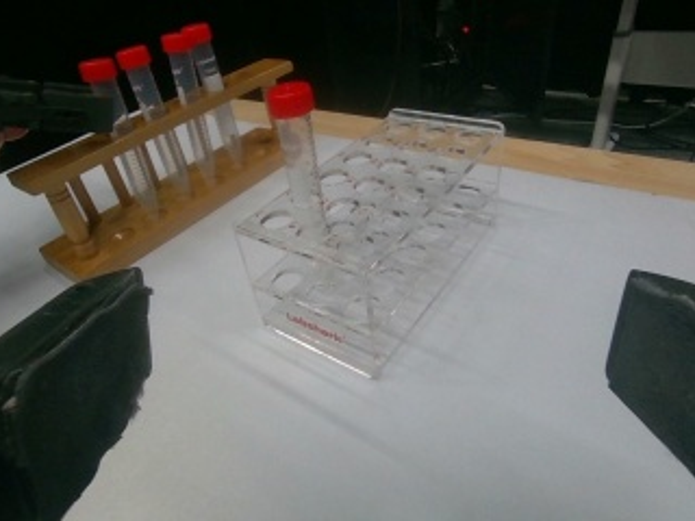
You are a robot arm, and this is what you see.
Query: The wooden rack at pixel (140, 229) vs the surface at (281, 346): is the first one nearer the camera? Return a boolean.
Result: false
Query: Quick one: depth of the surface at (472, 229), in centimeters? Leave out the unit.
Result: 32.4
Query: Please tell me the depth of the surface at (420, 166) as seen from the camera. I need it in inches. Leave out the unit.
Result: 10.4
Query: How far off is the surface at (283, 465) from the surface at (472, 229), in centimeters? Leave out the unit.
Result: 19.8
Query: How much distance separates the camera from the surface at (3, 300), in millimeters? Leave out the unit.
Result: 327
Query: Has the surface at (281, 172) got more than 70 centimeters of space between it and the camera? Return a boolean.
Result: false
